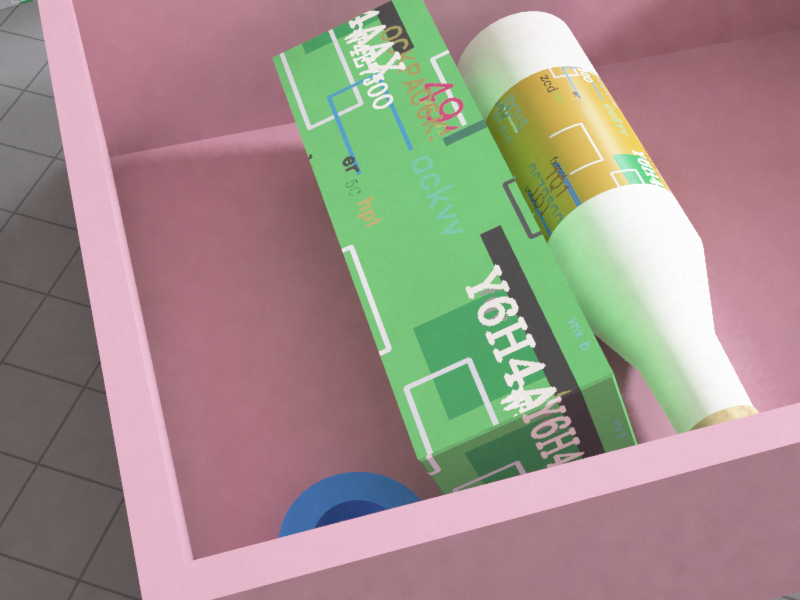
what is distance between the bottle near x=604, y=213 and the box near x=447, y=257
I need it in cm. Digits only. Answer: 8.3
what is distance between the spot at x=791, y=262 and the spot at x=767, y=224
I need it in cm. Digits only. Answer: 2.4
what is distance between the spot at x=574, y=279 and the spot at x=159, y=28
I need it in cm. Digits only. Answer: 21.0
what is distance between the spot at x=556, y=433 and the spot at x=657, y=462
I need it in cm. Digits only. Answer: 6.8
which of the bottle near x=604, y=213 and the spot at x=556, y=433 does the camera see from farther away Answer: bottle near x=604, y=213
How far back from the lens is the box near x=447, y=257, in cm? Digits only. Answer: 40.1
